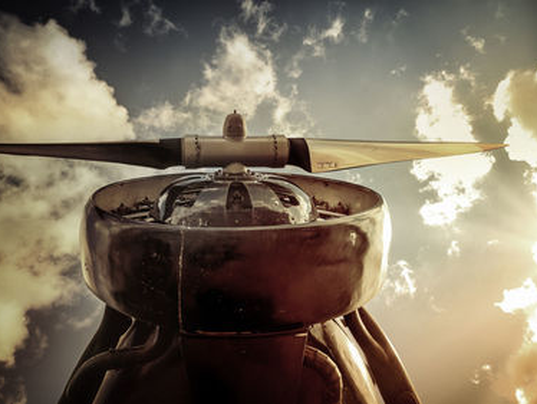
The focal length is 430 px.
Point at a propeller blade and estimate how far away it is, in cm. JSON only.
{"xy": [85, 150], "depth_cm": 161.2}
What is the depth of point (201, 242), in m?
1.141
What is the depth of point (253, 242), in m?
1.124
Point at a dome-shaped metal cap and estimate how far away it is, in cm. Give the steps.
Position in the image: (234, 202)
Edges: (158, 200), (312, 203)
Apparent size = sqrt((312 - 158)^2 + (203 - 200)^2) = 154 px
True size: about 60.8 cm
Distance = focal length * true size / apparent size = 430 * 60.8 / 154 = 169.8 cm
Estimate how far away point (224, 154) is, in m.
1.636
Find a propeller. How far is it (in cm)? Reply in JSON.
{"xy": [230, 153], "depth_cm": 163.7}
